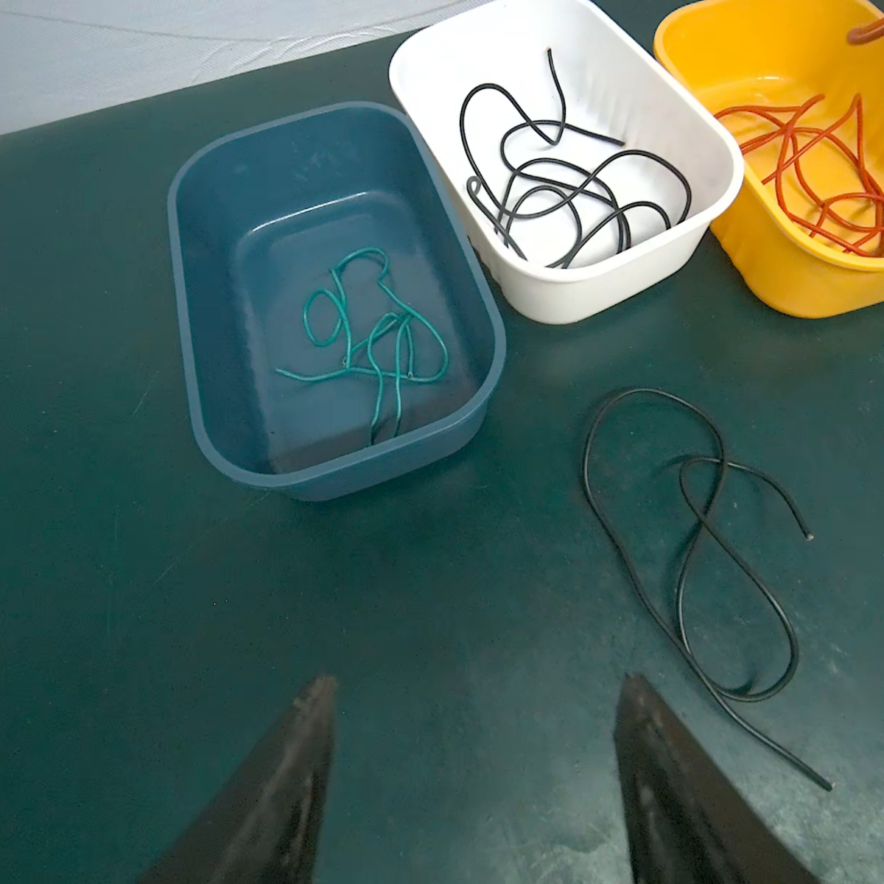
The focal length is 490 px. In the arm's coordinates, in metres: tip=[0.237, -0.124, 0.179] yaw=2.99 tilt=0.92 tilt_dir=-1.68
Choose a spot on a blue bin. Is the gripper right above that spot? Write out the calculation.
Blue bin: at (325, 182)
Going straight down, the gripper lands at: (480, 696)
Gap right in the picture ≈ -0.111 m
Gap up in the picture ≈ 0.320 m
Picture right, in the arm's axes = (cos(yaw), sin(yaw)) = (cos(2.99), sin(2.99)) = (-0.989, 0.151)
Picture up, in the arm's axes = (-sin(yaw), cos(yaw)) = (-0.151, -0.989)
Move = gap right × picture right + gap up × picture up = -0.111 × (-0.989, 0.151) + 0.320 × (-0.151, -0.989) = (0.061, -0.333) m
Target = tip + move = (0.237, -0.124) + (0.061, -0.333) = (0.298, -0.457) m
Length of the move = √(0.061² + (-0.333)²) = 0.339 m
Lined up (within 0.02 m)? 0.339 ≥ 0.02, so no
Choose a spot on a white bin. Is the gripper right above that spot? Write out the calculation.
White bin: at (629, 102)
Going straight down, the gripper lands at: (480, 696)
Gap right in the picture ≈ 0.116 m
Gap up in the picture ≈ 0.362 m
Picture right, in the arm's axes = (cos(yaw), sin(yaw)) = (cos(2.99), sin(2.99)) = (-0.989, 0.151)
Picture up, in the arm's axes = (-sin(yaw), cos(yaw)) = (-0.151, -0.989)
Move = gap right × picture right + gap up × picture up = 0.116 × (-0.989, 0.151) + 0.362 × (-0.151, -0.989) = (-0.169, -0.341) m
Target = tip + move = (0.237, -0.124) + (-0.169, -0.341) = (0.068, -0.465) m
Length of the move = √((-0.169)² + (-0.341)²) = 0.381 m
Lined up (within 0.02 m)? 0.381 ≥ 0.02, so no
